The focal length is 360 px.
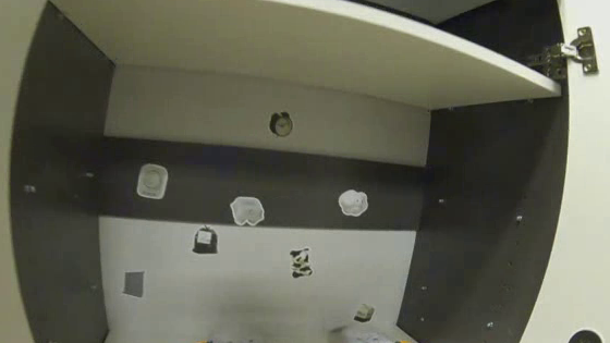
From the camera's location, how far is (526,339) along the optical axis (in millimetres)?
295

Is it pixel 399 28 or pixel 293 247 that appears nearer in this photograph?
pixel 399 28

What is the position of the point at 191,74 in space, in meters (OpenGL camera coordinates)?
(-0.153, 0.151, -0.438)

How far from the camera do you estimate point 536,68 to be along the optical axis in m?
0.346

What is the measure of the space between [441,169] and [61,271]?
1.724 feet

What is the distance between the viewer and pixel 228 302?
0.468 metres

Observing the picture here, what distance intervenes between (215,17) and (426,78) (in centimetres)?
24.8

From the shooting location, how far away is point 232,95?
0.457 metres

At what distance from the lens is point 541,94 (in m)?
0.327

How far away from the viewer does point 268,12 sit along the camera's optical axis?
0.803 feet

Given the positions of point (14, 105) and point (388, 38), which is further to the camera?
point (388, 38)

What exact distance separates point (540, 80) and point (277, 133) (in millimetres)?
345

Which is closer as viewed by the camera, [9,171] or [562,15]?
[9,171]

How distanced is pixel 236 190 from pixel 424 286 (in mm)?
339

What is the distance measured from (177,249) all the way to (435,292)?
389mm

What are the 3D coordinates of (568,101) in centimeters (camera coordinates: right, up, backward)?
(29.1, 9.5, -30.0)

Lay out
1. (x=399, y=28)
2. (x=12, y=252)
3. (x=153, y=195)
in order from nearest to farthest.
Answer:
(x=12, y=252) → (x=399, y=28) → (x=153, y=195)

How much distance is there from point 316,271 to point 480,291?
0.245 metres

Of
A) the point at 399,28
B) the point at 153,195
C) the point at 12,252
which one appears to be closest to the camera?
the point at 12,252

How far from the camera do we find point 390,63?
344 millimetres

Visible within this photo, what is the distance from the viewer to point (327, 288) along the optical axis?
514mm

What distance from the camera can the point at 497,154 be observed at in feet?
1.334

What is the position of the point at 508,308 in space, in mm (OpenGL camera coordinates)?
(247, -183, -338)
